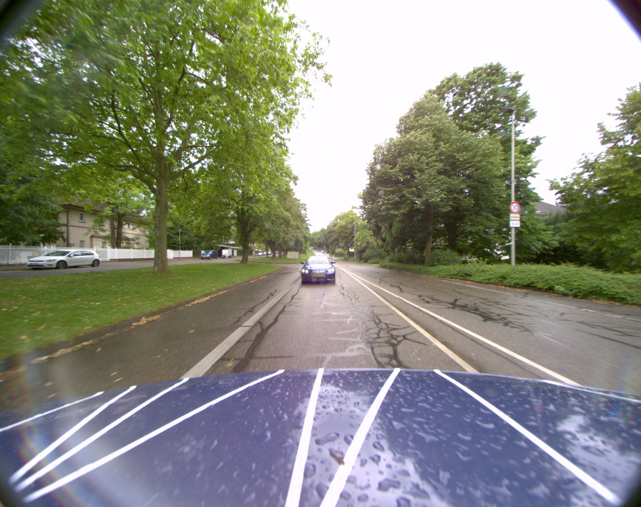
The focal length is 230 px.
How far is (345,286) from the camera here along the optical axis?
1139 centimetres

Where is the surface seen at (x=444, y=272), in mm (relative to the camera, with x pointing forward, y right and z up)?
(15457, 8428, -1130)

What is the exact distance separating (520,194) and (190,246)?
50.1 metres

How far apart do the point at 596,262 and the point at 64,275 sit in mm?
39664

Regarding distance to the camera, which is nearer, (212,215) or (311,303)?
(311,303)

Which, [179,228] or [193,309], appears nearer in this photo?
[193,309]

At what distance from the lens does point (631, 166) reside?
11248 millimetres

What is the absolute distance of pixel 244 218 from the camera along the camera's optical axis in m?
24.7

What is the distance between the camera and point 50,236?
2478cm

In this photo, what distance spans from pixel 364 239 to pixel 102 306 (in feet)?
111

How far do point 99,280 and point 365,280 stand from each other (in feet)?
43.2

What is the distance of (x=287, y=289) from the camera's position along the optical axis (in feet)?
35.8

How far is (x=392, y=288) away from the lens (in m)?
10.6

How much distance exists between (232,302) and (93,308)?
373cm

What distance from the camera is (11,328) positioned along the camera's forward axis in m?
4.79

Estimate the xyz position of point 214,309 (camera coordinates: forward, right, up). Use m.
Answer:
(7.25, -3.47, -1.72)

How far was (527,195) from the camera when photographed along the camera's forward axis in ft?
61.6

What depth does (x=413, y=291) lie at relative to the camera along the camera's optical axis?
9.69 m

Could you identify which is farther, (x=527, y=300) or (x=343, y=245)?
(x=343, y=245)

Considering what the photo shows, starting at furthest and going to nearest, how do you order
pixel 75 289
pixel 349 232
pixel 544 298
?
pixel 349 232
pixel 544 298
pixel 75 289

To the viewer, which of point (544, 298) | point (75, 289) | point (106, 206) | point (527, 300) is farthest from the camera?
point (106, 206)

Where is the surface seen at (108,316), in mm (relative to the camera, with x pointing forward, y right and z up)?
(5944, -5638, -1585)

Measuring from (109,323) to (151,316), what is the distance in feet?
2.81
